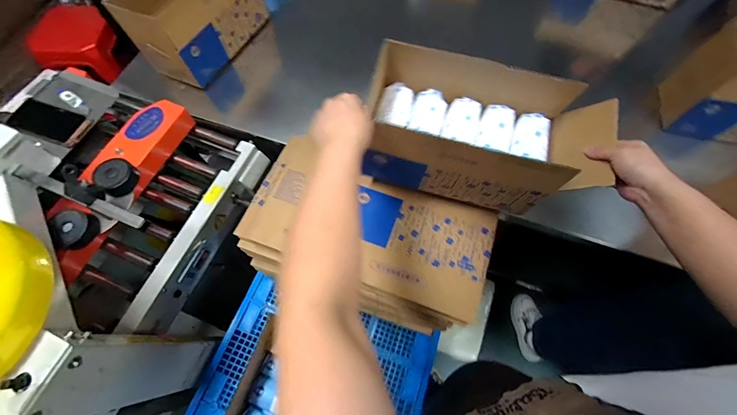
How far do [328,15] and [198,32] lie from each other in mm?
814

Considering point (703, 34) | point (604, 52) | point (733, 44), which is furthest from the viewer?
point (604, 52)

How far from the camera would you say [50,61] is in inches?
50.84

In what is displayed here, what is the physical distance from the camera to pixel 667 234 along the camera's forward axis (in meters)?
0.404

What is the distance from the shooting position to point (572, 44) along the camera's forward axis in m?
1.249

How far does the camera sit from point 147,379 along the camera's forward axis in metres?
0.683

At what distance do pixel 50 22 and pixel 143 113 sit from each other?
3.833 feet

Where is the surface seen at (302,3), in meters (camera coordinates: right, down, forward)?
(-0.252, -0.782, 1.198)

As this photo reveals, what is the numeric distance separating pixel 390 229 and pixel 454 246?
135 millimetres

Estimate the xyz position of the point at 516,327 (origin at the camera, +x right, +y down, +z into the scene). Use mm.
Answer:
(605, 488, 1275)

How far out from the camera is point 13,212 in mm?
517

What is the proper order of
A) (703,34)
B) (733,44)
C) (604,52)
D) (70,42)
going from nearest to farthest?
(733,44) < (703,34) < (604,52) < (70,42)

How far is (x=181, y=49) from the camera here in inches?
29.58

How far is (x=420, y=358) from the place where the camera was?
2.681 ft

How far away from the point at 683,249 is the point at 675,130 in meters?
0.636

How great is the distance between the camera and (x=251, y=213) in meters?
0.696

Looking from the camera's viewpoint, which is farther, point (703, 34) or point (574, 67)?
point (574, 67)

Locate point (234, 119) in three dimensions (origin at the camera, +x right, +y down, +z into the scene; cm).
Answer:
(-41.9, -27.7, 97.9)

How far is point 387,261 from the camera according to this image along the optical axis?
631 mm

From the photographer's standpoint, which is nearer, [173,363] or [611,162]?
[611,162]

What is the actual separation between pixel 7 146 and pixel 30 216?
5.00 inches

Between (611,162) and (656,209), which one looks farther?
(611,162)

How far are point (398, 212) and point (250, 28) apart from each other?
0.705 metres
